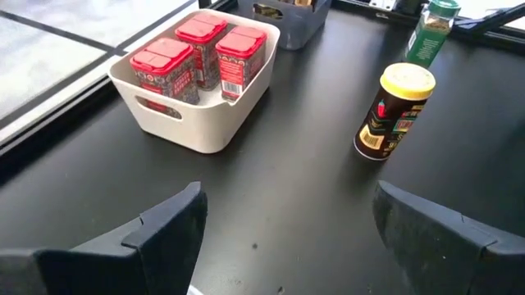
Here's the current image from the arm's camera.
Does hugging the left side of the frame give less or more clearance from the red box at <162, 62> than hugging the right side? less
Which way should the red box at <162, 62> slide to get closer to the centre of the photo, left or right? right
